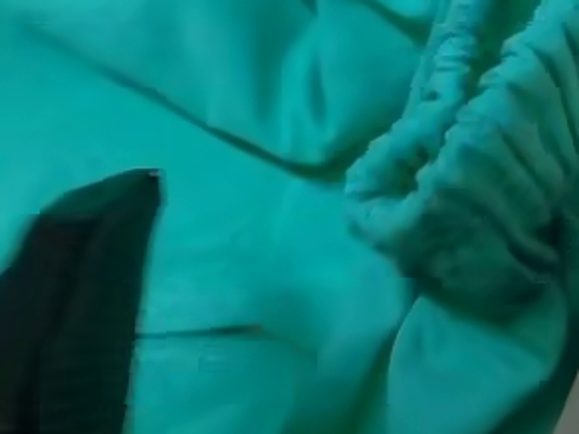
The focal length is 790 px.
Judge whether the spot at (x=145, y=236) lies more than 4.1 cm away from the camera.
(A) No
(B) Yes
B

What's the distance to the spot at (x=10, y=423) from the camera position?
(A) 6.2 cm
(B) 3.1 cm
A

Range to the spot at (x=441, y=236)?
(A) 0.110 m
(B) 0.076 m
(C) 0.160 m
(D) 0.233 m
B

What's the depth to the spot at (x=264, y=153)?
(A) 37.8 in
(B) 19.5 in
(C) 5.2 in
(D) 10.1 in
C

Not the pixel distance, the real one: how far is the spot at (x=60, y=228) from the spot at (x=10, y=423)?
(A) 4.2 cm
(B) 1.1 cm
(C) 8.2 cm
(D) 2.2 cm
D

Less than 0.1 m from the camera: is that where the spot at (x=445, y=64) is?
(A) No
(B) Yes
B

